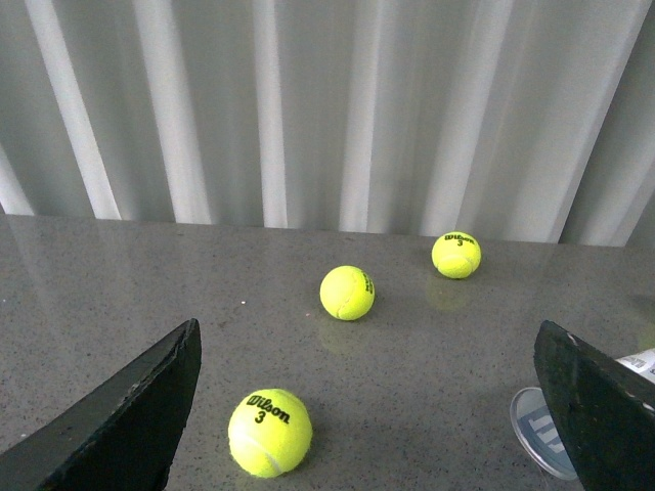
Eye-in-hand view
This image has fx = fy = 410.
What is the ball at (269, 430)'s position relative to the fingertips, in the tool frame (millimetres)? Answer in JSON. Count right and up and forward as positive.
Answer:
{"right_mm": -52, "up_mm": -202, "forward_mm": 122}
